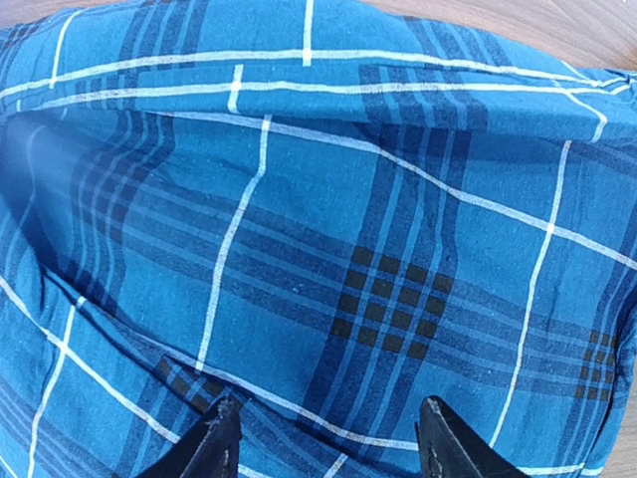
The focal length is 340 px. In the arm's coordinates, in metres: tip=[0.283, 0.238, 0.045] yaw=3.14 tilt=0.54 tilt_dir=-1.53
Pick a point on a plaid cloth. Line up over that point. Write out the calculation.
Plaid cloth: pixel (330, 213)
Where the gripper would land: (330, 394)
Offset right in the image ≈ 0.002 m
Offset up in the image ≈ 0.067 m
Image right, in the arm's axes = (cos(yaw), sin(yaw)) = (cos(3.14), sin(3.14)) = (-1.000, 0.002)
Image up, in the arm's axes = (-sin(yaw), cos(yaw)) = (-0.002, -1.000)
Move = offset right × image right + offset up × image up = 0.002 × (-1.000, 0.002) + 0.067 × (-0.002, -1.000) = (-0.002, -0.067) m
Target = tip + move = (0.283, 0.238) + (-0.002, -0.067) = (0.281, 0.171) m
Distance to move = √((-0.002)² + (-0.067)²) = 0.067 m
Already lined up (within 0.02 m)? 0.067 ≥ 0.02, so no
